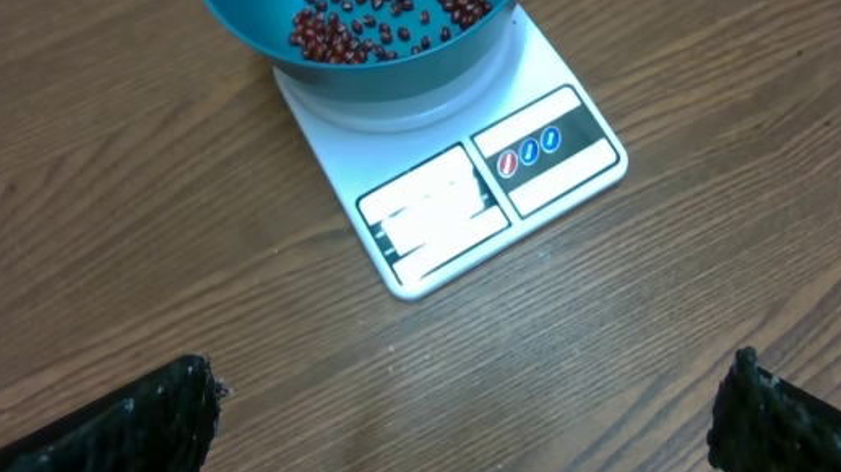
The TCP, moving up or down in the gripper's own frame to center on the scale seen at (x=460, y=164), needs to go 1.5 inches down.
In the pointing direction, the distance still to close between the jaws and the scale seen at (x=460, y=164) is 7.9 inches.
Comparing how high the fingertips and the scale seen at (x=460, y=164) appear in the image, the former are lower.
